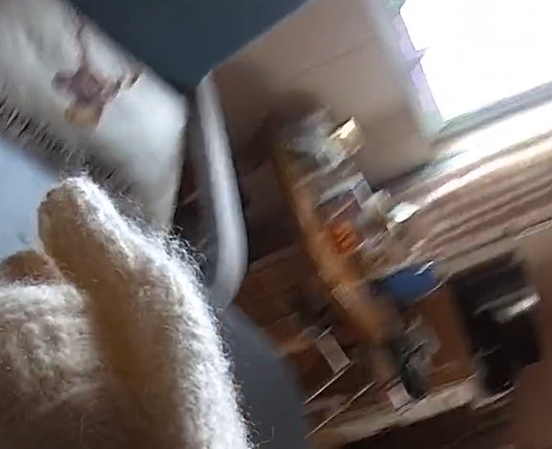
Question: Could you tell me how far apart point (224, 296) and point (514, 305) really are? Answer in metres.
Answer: about 2.20 meters

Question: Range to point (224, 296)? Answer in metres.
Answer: about 0.78 meters

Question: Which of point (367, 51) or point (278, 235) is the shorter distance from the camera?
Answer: point (367, 51)

